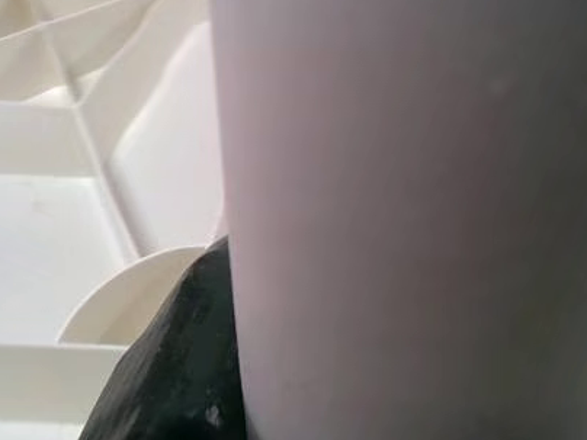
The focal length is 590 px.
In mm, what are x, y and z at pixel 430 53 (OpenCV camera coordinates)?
(10, -13, 43)

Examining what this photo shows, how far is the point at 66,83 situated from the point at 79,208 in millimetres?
105

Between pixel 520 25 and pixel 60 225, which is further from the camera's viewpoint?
pixel 60 225

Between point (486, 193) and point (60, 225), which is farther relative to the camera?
point (60, 225)

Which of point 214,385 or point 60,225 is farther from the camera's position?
point 60,225

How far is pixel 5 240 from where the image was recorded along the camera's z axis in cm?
21.6

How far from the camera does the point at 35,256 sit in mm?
208

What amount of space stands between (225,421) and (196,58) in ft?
0.950

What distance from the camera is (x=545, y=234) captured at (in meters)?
0.050

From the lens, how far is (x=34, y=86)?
0.298 meters

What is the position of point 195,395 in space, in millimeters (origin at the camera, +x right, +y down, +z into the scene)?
(-9, 16, 57)

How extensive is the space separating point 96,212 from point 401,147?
0.192m

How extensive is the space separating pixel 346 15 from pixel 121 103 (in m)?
0.254

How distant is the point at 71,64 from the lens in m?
0.313

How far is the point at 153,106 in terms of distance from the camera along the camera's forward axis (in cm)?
28.4

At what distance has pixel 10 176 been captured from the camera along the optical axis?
243mm

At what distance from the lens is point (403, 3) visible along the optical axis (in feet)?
0.137

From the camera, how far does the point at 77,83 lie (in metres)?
0.300

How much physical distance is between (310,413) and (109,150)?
21.4cm

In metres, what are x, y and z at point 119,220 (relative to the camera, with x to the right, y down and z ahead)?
(-0.062, 0.000, 0.216)
